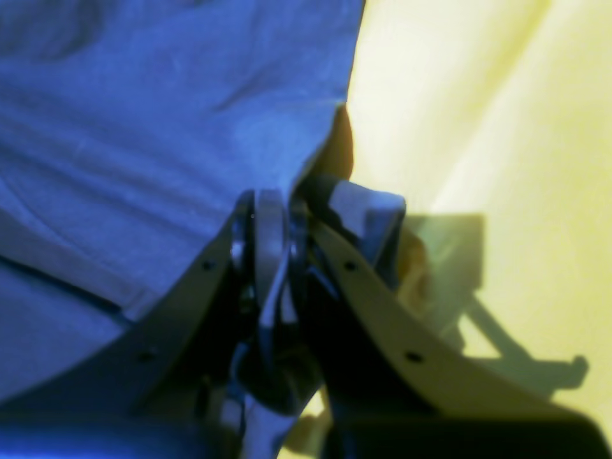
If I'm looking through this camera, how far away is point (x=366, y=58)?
5.9 in
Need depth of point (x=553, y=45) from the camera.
5.8 in
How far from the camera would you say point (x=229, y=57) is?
5.7 in
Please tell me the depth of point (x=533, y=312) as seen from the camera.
6.3 in
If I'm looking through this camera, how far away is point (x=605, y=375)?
6.4 in
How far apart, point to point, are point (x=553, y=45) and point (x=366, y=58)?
2.9 in
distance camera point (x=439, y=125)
6.0 in
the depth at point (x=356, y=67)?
5.9 in
